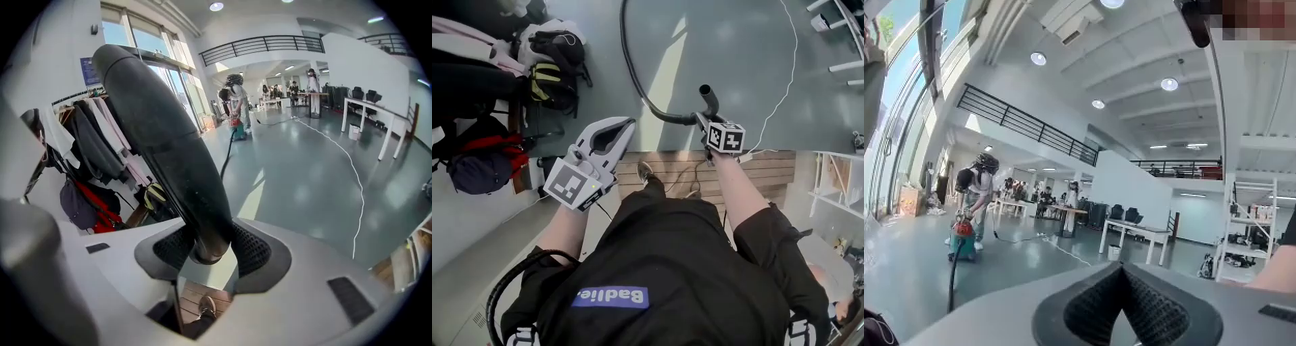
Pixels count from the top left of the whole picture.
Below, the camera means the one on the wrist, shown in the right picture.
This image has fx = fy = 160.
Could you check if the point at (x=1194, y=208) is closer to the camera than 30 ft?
yes
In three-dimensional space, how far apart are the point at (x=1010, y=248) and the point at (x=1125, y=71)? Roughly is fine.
The distance is about 22 ft.
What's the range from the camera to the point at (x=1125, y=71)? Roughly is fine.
18 ft, roughly.
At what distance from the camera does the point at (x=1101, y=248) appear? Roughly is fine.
That's 10 ft.
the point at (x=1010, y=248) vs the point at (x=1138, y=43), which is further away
I'd go with the point at (x=1138, y=43).
